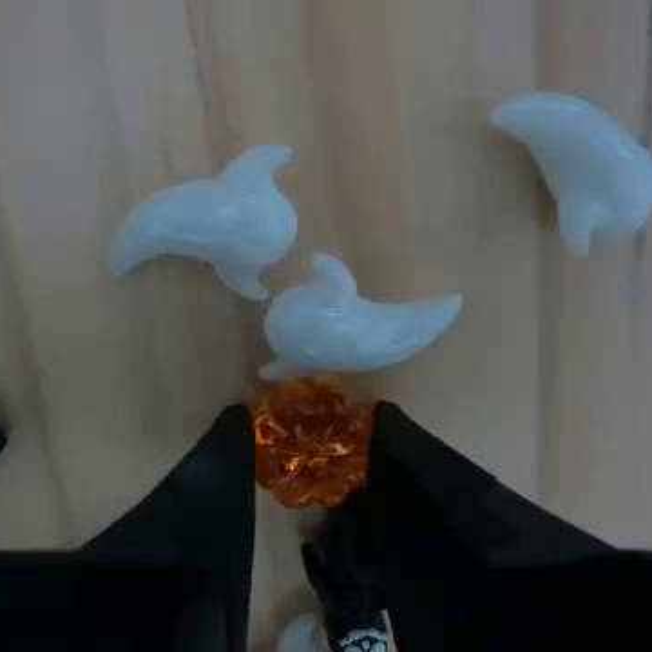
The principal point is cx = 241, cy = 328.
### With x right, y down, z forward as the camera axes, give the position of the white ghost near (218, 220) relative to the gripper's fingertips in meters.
(-0.015, -0.035, -0.018)

